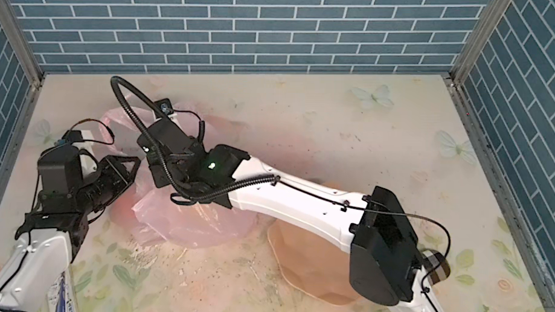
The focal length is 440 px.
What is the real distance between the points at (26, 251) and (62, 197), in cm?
12.1
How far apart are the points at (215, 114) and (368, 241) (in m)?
0.688
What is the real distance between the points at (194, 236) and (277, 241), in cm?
17.8
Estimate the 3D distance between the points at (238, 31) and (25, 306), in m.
0.836
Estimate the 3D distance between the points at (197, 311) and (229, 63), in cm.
66.5
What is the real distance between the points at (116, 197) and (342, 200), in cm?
41.4
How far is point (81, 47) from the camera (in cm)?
120.5
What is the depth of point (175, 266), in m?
0.893
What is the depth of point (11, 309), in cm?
45.2
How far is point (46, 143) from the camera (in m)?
1.086
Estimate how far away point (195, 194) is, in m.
0.615
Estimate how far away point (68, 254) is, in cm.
61.3
